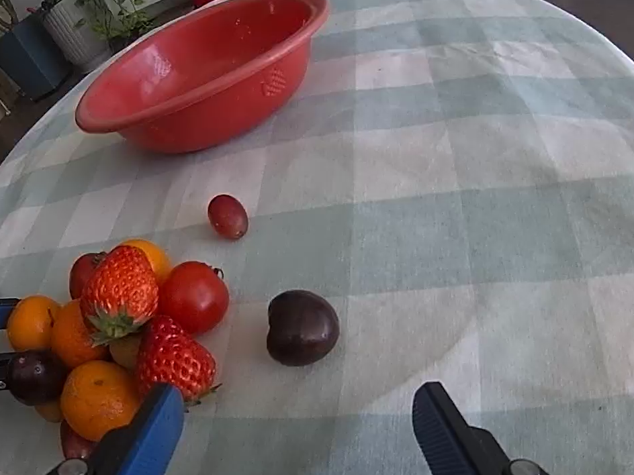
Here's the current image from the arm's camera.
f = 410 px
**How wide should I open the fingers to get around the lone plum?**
2.7 centimetres

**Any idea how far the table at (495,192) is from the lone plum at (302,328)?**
11.6 centimetres

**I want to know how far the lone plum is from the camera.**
15.3 centimetres

